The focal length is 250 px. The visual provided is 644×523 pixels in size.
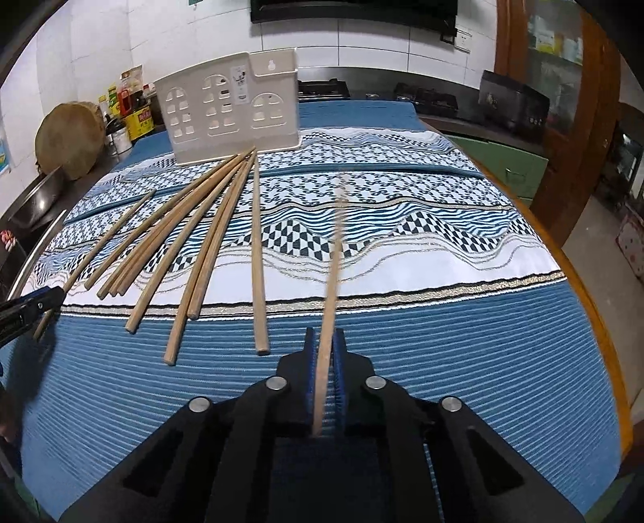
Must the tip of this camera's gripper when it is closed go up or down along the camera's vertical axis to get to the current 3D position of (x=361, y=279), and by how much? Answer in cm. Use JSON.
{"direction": "up", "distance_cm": 3.3}

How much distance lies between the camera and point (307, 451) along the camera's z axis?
9.2 cm

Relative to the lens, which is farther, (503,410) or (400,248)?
(400,248)

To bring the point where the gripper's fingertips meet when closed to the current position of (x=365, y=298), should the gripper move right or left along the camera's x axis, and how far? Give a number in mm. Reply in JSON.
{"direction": "right", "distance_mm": 26}

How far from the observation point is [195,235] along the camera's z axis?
0.627ft

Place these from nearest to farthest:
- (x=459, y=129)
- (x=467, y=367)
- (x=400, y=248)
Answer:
(x=467, y=367), (x=400, y=248), (x=459, y=129)

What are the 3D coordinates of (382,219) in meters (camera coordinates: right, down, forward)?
(0.050, -0.045, 0.194)

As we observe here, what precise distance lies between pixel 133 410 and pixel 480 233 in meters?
0.29

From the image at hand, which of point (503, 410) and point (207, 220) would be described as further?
point (207, 220)

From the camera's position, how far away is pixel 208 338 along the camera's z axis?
131 mm

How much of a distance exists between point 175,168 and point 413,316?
362 mm

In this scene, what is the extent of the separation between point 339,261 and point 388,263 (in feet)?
0.11

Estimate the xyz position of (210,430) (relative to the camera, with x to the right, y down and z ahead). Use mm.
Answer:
(-33, 47, 59)

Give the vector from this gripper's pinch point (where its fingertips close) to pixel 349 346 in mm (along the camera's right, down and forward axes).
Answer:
(14, 2, -2)

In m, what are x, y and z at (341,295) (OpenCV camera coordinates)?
(0.013, 0.013, 0.148)

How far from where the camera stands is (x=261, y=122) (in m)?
0.26

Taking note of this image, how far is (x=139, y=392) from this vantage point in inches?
4.16

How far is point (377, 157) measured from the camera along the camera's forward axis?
26.3 centimetres

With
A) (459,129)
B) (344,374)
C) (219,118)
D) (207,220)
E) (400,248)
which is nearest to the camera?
(344,374)

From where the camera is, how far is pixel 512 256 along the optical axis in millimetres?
164

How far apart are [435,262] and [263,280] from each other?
0.12m

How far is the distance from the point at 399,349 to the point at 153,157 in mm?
504

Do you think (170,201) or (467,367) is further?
(170,201)

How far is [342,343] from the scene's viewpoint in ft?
0.35

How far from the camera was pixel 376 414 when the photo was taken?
0.07 metres

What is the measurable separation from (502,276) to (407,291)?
84 mm

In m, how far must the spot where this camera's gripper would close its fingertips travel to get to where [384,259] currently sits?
0.07
